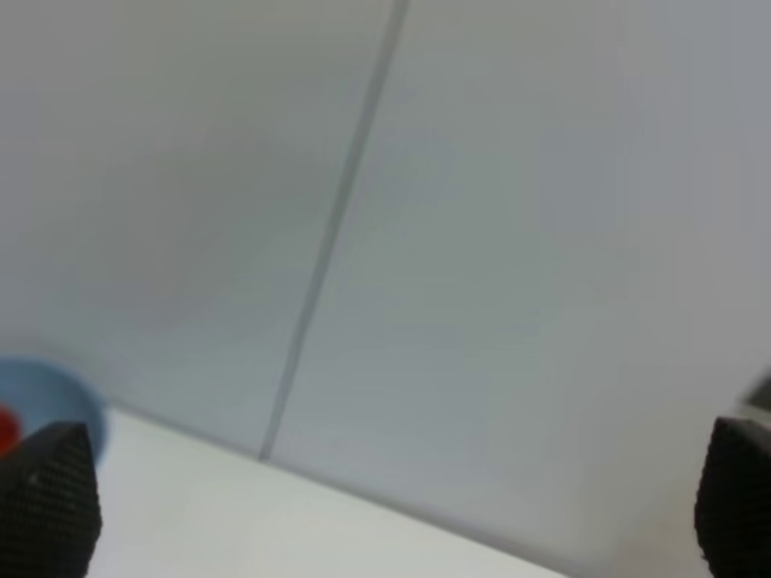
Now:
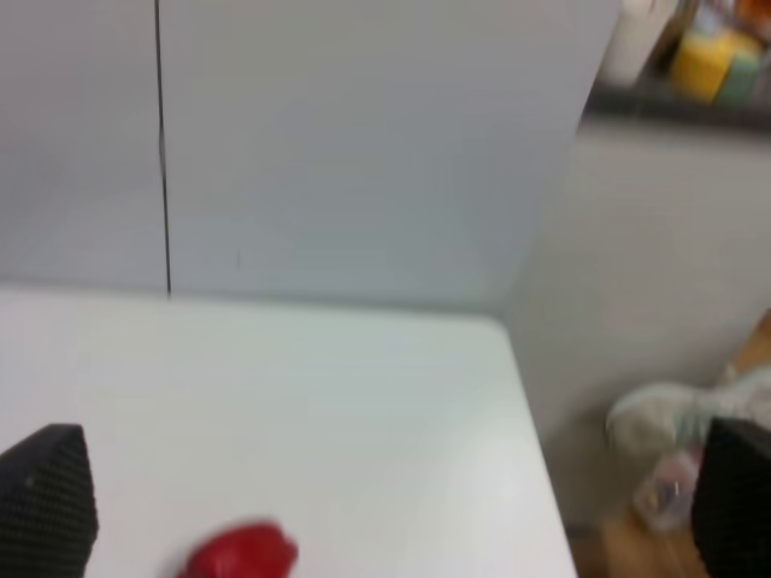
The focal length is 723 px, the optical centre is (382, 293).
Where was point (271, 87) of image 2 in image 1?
[412, 321]
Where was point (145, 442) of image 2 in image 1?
out of view
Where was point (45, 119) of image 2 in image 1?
[199, 292]
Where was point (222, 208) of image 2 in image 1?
[333, 404]
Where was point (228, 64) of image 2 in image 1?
[377, 293]
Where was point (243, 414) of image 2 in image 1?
out of view
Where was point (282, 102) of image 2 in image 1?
[419, 336]
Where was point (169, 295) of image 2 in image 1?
[259, 461]
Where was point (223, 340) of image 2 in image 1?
[296, 530]
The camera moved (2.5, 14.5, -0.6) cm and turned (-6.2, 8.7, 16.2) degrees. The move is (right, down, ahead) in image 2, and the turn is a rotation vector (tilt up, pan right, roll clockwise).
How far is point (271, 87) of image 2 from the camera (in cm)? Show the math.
In image 1: (412, 321)
Lens distortion: small
Corrected for the turn = (412, 321) rotated by (6.2, -8.7, -16.2) degrees = (299, 249)
Disparity in y = 249 − 87 = 162 px
Pixels from centre = 249 − 293 = -44 px
Depth = (focal length × move down − pixels from centre × move ahead) / disparity = (723 × 14.5 − (-44) × (-0.6)) / 162 = (10483.5 − 26.4) / 162 = 10457.1 / 162 = 64.5 cm
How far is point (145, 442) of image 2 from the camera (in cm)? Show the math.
In image 1: out of view, so can't triangulate
Depth by eye ≈ 64.5 cm
